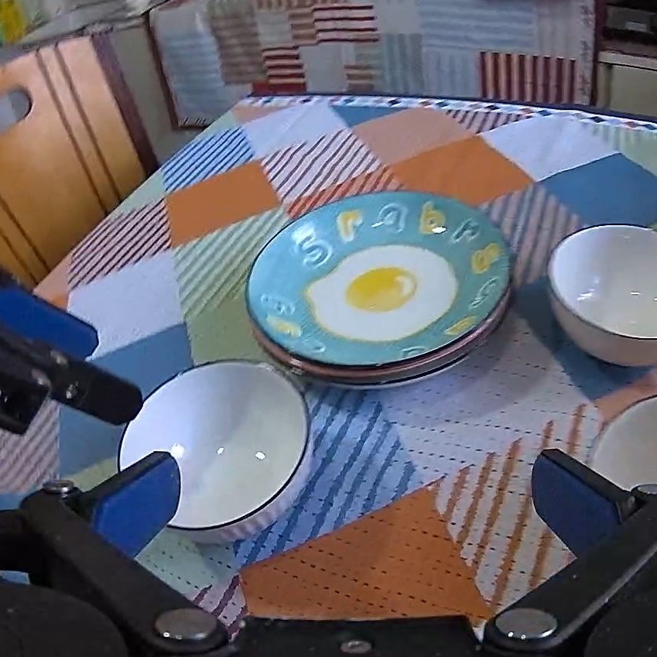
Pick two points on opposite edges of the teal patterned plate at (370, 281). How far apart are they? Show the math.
Real span ≈ 19.4 cm
Edge pixels: (249, 311), (506, 246)
Span in pixels = √((506 − 249)² + (311 − 246)²) = 265 px
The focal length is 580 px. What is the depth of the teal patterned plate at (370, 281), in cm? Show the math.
Distance = focal length × real span ÷ span in pixels = 580 × 19.4 ÷ 265 = 42.5 cm
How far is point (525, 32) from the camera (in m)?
1.213
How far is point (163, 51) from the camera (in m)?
1.657
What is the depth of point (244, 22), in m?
1.493
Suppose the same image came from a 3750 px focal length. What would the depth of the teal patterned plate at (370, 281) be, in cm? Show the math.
Distance = focal length × real span ÷ span in pixels = 3750 × 19.4 ÷ 265 = 274.5 cm
